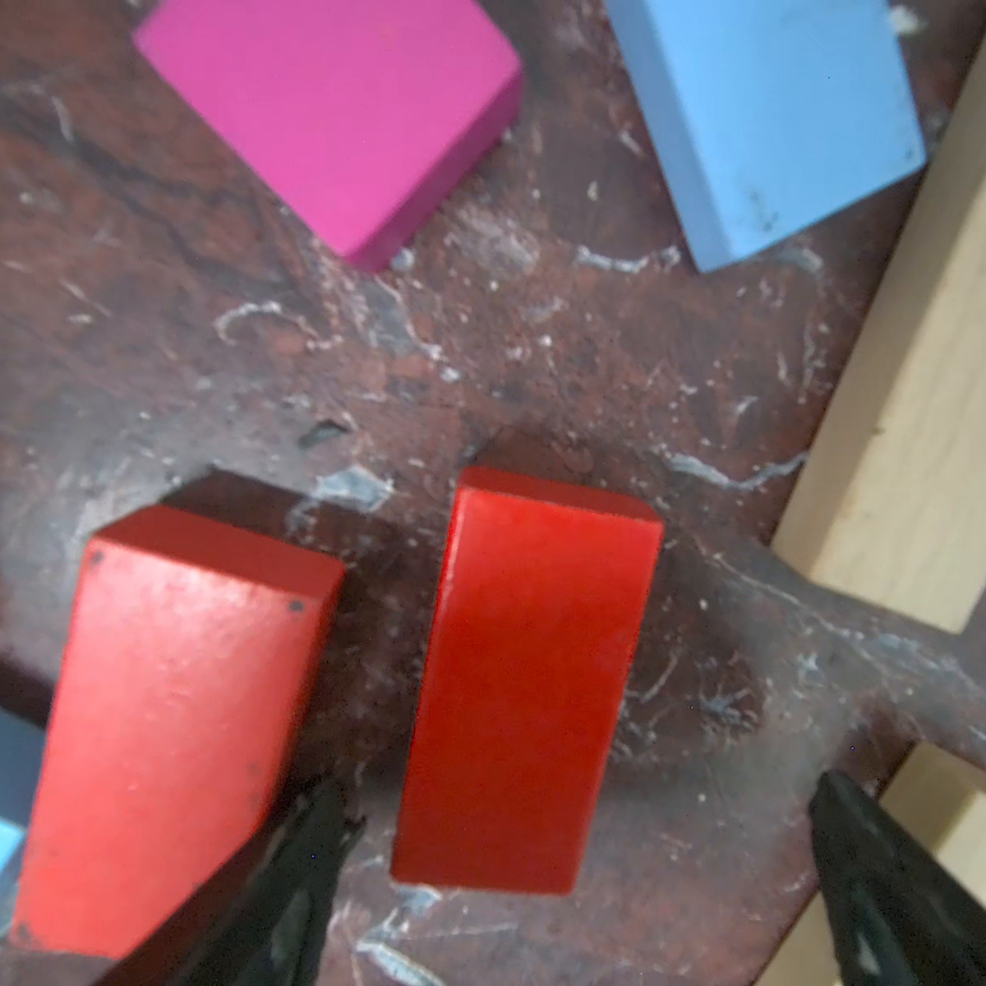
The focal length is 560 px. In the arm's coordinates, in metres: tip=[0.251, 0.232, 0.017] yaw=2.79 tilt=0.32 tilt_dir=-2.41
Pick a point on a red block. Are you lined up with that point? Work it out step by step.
Red block: at (532, 674)
Where the gripper would land: (578, 800)
Error right in the image ≈ -0.009 m
Error up in the image ≈ 0.027 m
Image right, in the arm's axes = (cos(yaw), sin(yaw)) = (cos(2.79), sin(2.79)) = (-0.939, 0.344)
Image up, in the arm's axes = (-sin(yaw), cos(yaw)) = (-0.344, -0.939)
Move = error right × image right + error up × image up = -0.009 × (-0.939, 0.344) + 0.027 × (-0.344, -0.939) = (-0.001, -0.028) m
New position = tip + move = (0.251, 0.232) + (-0.001, -0.028) = (0.250, 0.204) m
Distance to move = √((-0.001)² + (-0.028)²) = 0.028 m
Lined up (within 0.02 m)? 0.028 ≥ 0.02, so no
